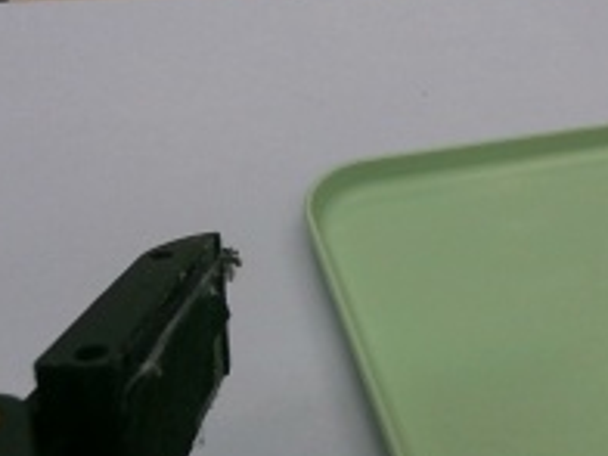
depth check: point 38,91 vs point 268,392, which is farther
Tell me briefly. Of point 38,91 and point 268,392, the more remote from the camera is point 38,91.
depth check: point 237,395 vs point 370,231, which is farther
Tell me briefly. Of point 237,395 and point 370,231, the more remote from the camera is point 370,231.
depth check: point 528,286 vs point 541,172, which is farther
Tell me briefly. Of point 528,286 and point 541,172, the more remote from the camera is point 541,172.
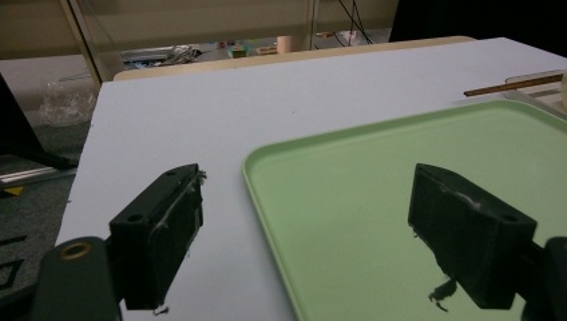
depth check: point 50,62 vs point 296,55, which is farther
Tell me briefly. Of point 50,62 and point 296,55, the more remote from the camera is point 50,62.
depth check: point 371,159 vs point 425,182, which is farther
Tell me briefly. Of point 371,159 and point 425,182, the more remote from the camera is point 371,159.
